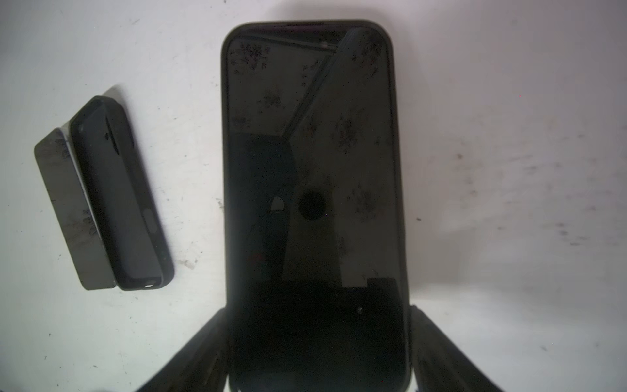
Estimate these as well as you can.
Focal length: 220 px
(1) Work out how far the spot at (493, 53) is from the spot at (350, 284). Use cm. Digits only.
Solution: 10.5
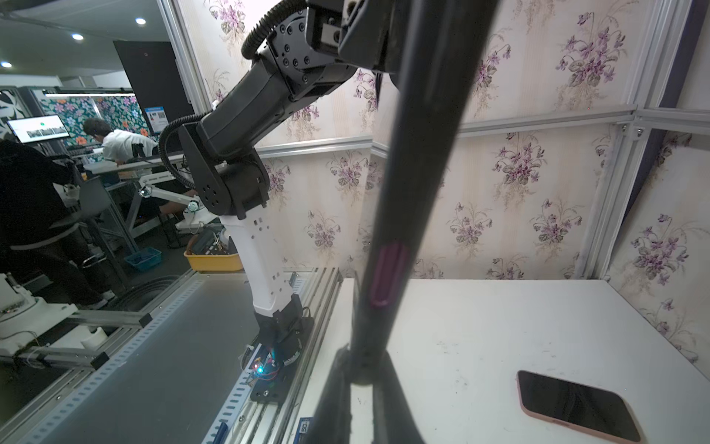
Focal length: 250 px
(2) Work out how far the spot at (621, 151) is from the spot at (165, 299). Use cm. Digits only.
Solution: 130.3
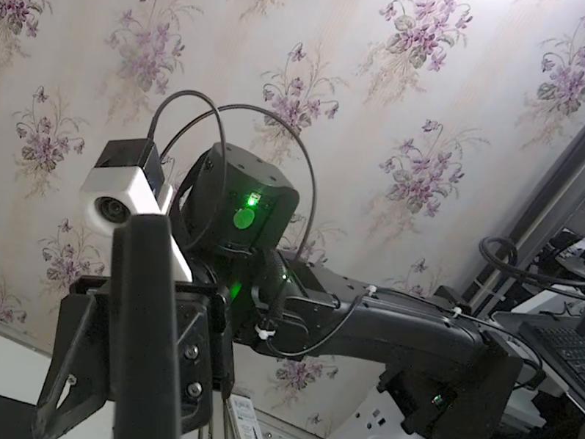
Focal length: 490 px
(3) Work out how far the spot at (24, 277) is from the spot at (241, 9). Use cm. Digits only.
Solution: 56.7
